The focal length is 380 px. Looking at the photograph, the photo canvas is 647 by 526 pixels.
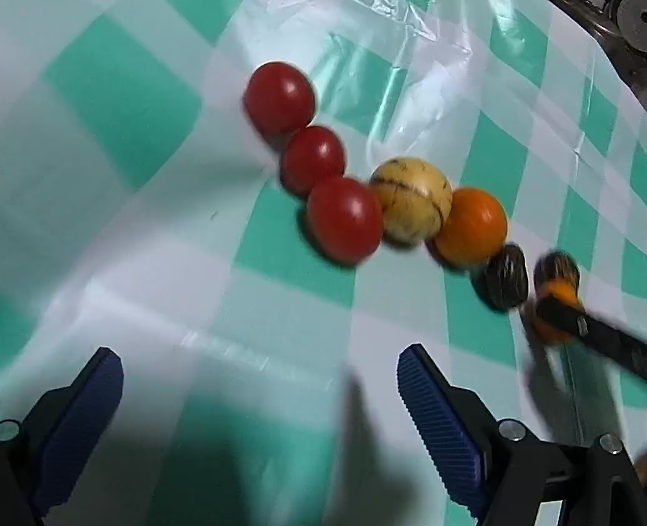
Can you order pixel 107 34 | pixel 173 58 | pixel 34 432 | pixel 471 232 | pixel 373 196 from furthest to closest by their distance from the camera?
pixel 471 232, pixel 373 196, pixel 173 58, pixel 107 34, pixel 34 432

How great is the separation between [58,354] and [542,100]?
13.55 inches

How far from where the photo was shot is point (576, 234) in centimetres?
27.6

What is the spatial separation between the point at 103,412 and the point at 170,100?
110 mm

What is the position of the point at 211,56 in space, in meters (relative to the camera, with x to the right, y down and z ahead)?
(-0.054, -0.107, 0.171)

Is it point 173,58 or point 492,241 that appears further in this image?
point 492,241

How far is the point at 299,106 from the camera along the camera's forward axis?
177 millimetres

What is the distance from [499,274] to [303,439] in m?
0.144

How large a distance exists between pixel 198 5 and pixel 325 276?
0.542 feet

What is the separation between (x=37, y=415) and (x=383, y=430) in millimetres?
123

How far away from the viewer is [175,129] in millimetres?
127

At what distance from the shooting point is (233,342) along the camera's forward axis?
0.136 meters

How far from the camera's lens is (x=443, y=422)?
0.281 ft

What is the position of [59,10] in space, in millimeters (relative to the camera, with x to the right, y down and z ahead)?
(-81, -82, 81)

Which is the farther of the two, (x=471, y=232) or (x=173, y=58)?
(x=471, y=232)

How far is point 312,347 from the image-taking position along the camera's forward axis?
0.493ft

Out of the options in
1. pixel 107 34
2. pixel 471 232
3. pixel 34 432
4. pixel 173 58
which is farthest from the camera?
pixel 471 232

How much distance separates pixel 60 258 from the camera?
0.103 m

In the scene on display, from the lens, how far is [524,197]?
255 millimetres

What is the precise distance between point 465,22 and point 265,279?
0.237 m

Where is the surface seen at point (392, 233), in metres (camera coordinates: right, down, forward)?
(0.036, -0.015, 0.199)

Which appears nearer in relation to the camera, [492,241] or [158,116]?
[158,116]

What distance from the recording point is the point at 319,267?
17.6cm
